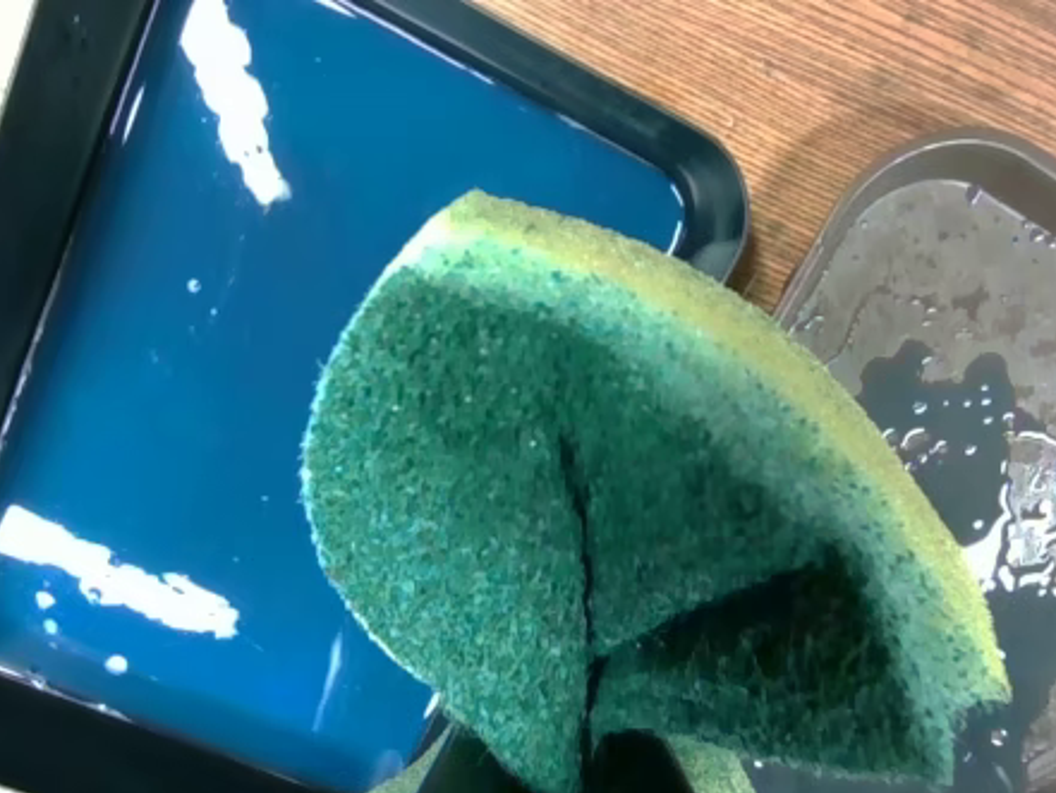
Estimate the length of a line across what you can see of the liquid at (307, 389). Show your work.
Physical size: about 25.1 cm
Edge pixels: (168, 732), (443, 58)
Size in pixels = sqrt((443 - 168)^2 + (732 - 58)^2) = 728 px
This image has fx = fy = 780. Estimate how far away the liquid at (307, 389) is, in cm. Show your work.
Distance = focal length * physical size / size in pixels = 780 * 25.1 / 728 = 26.9 cm
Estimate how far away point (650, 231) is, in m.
0.249
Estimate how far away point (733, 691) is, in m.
0.076
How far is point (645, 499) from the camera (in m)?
0.074
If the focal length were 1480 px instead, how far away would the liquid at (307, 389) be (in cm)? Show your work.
Distance = focal length * physical size / size in pixels = 1480 * 25.1 / 728 = 51.0 cm
